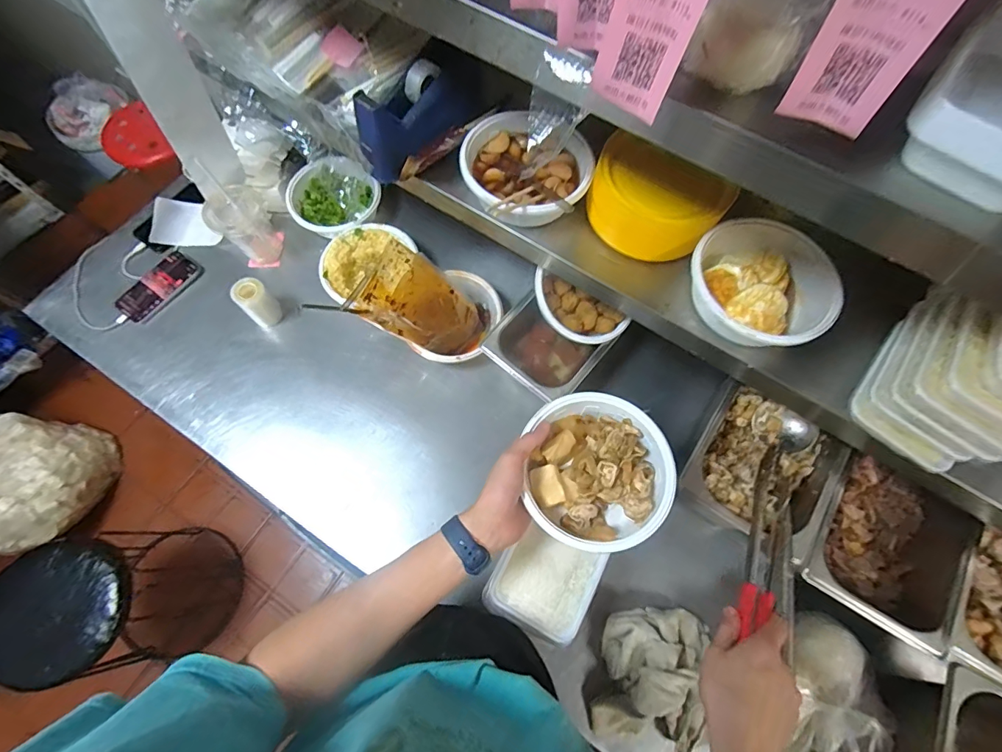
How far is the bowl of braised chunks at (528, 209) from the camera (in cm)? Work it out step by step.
Opposite edges: (458, 167), (595, 167)
True size parallel to the image plane: about 18.2 cm
Size in pixels = 595 - 458 = 137 px
Focal length: about 450 px
Distance = focal length * true size / size in pixels = 450 * 18.2 / 137 = 59.8 cm
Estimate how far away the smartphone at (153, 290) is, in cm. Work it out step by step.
Opposite edges: (124, 317), (193, 260)
True size parallel to the image plane: about 16.1 cm
Size in pixels = sqrt((193 - 124)^2 + (317 - 260)^2) = 89 px
Distance = focal length * true size / size in pixels = 450 * 16.1 / 89 = 81.4 cm
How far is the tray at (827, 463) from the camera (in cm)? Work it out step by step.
Opposite edges: (690, 455), (821, 522)
True size parallel to the image plane: about 21.2 cm
Size in pixels = sqrt((821 - 690)^2 + (522 - 455)^2) = 147 px
Distance = focal length * true size / size in pixels = 450 * 21.2 / 147 = 64.9 cm
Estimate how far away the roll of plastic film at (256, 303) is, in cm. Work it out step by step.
Opposite edges: (236, 281), (278, 323)
True size parallel to the image plane: about 10.1 cm
Size in pixels = sqrt((278 - 236)^2 + (323 - 281)^2) = 59 px
Distance = focal length * true size / size in pixels = 450 * 10.1 / 59 = 77.0 cm
